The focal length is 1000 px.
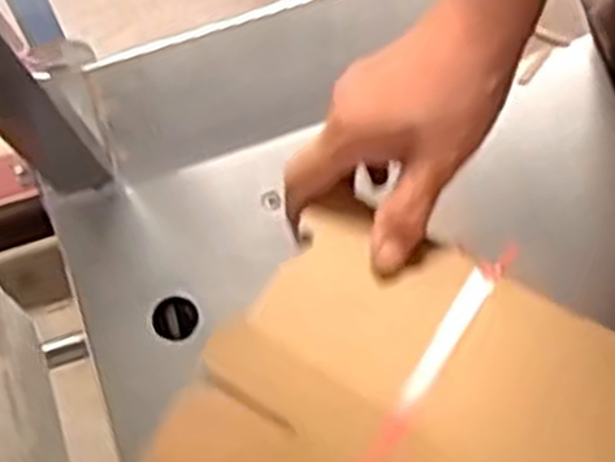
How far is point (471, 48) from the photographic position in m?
0.447

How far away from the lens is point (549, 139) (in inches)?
28.62

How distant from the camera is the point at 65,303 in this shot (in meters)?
1.419

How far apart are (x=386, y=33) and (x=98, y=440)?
822 mm

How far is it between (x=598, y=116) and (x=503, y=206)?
9.6cm

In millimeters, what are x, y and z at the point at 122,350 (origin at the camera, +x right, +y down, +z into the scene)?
(-124, 82, 684)

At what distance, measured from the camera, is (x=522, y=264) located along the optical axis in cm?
72.2

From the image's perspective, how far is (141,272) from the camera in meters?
0.695

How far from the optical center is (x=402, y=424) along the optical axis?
442 mm

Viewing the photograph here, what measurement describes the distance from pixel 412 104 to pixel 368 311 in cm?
9.8

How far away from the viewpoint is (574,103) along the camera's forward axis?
28.54 inches

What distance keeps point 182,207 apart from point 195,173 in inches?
1.01

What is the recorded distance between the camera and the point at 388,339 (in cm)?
46.1

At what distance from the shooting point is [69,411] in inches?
53.02

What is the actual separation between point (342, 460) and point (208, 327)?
0.265 meters

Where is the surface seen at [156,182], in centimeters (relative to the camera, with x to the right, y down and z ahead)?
(-10.3, -3.2, 70.7)

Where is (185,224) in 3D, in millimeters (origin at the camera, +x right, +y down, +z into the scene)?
(-84, -4, 705)
